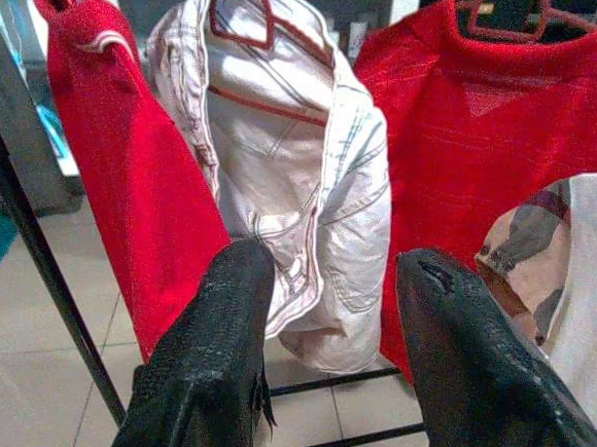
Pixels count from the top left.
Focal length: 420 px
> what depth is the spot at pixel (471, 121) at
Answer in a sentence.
From where the picture was taken, the spot at pixel (471, 121) is about 53.2 centimeters away.
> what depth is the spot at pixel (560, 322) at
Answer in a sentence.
From where the picture was taken, the spot at pixel (560, 322) is about 41.0 centimeters away.
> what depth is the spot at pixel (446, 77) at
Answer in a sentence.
From where the picture was taken, the spot at pixel (446, 77) is about 52.2 centimeters away.
